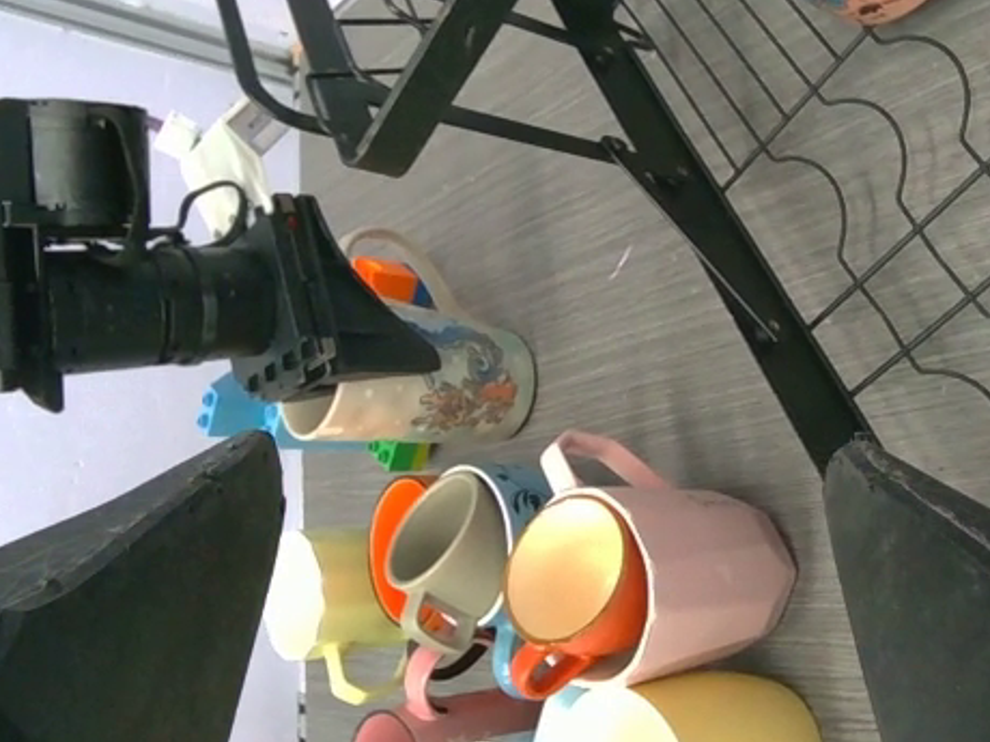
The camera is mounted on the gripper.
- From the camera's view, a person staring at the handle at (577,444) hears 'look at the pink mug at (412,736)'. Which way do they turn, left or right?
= left
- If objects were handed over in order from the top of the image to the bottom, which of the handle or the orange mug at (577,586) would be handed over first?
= the handle
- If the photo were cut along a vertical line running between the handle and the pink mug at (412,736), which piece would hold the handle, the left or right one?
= right
